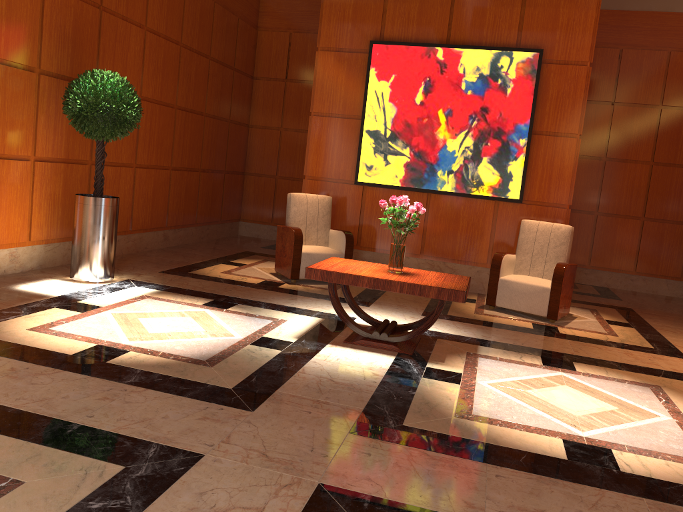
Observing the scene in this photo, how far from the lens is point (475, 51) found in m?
6.81

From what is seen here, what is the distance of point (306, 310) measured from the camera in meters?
5.27

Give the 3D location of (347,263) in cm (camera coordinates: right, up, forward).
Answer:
(5, -25, 476)

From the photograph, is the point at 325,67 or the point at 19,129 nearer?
the point at 19,129

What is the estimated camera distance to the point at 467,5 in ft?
22.5

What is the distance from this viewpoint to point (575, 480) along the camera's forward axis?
2632 millimetres

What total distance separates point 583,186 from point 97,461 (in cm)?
797

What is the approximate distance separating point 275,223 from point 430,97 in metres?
3.99

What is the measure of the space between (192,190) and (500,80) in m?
4.42

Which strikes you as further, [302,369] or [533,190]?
[533,190]

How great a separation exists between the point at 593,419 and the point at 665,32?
7009mm

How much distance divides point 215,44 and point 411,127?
3.35m

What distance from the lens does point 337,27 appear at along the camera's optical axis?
726 centimetres

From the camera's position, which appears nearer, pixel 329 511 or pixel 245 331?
pixel 329 511

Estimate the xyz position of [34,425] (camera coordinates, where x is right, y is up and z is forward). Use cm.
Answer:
(-135, -85, 260)

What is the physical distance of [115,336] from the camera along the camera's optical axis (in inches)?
156

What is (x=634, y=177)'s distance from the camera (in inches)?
336

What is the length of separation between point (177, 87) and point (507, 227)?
4.55 metres

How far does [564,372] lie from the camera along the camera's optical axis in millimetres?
4249

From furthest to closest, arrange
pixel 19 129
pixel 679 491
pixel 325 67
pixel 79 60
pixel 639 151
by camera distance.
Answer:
1. pixel 639 151
2. pixel 325 67
3. pixel 79 60
4. pixel 19 129
5. pixel 679 491

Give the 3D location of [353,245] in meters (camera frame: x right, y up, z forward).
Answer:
(0.14, -0.15, 6.71)

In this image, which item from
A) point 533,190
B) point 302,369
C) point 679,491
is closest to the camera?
point 679,491

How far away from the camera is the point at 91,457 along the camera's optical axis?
7.81ft
